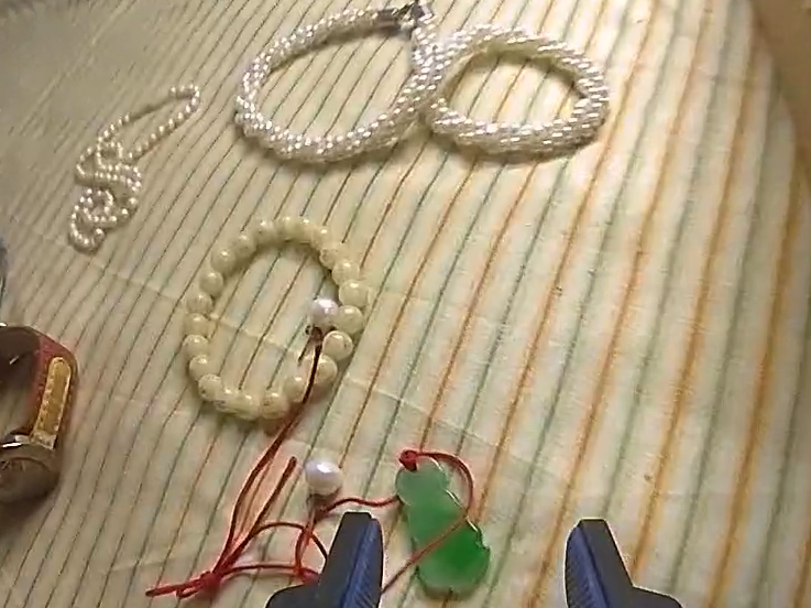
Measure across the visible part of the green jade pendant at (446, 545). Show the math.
Physical size ≈ 3.3 cm
Endpoints: (418, 460), (463, 594)
Size in the image = √((463 − 418)² + (594 − 460)²) = 141 px
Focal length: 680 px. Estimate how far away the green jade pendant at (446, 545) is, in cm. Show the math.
Distance from the camera = focal length × physical size / size in the image = 680 × 3.3 / 141 = 15.9 cm
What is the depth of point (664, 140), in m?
0.184
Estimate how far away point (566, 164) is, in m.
0.187
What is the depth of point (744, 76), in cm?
18.8
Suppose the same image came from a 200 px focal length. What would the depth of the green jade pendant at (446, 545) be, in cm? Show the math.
Distance from the camera = focal length × physical size / size in the image = 200 × 3.3 / 141 = 4.7 cm
